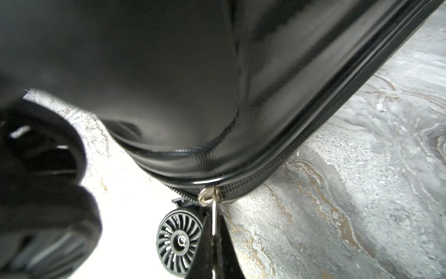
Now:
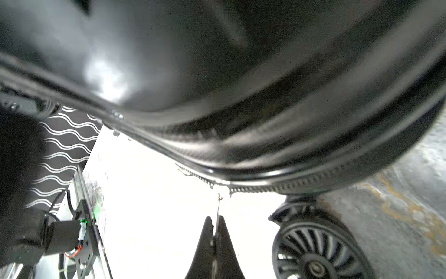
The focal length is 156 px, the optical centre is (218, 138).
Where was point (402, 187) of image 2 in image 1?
[321, 197]
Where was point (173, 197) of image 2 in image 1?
[126, 198]
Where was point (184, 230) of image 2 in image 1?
[138, 234]
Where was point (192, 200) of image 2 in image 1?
[152, 202]
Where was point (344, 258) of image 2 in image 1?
on the gripper
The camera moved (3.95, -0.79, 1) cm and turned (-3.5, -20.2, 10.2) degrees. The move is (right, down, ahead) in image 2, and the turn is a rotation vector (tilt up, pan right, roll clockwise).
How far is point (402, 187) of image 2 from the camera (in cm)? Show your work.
Same point in image 1: (321, 197)
Lens distortion: small
Corrected for the turn = (321, 197) rotated by (3.5, 20.2, -10.2) degrees = (439, 176)
Shift in x = 439 − 402 = 37 px
Pixels from centre = 439 − 218 = 221 px
Depth = (focal length × move right − pixels from centre × move ahead) / shift = (156 × 3.95 − 221 × 1) / 37 = (616.2 − 221) / 37 = 395.2 / 37 = 10.7 cm
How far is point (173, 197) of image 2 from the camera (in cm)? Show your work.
Same point in image 1: (126, 198)
Lens distortion: small
Corrected for the turn = (126, 198) rotated by (3.5, 20.2, -10.2) degrees = (200, 190)
Shift in x = 200 − 173 = 27 px
Pixels from centre = 200 − 218 = -18 px
Depth = (focal length × move right − pixels from centre × move ahead) / shift = (156 × 3.95 − (-18) × 1) / 27 = (616.2 − (-18)) / 27 = 634.2 / 27 = 23.5 cm
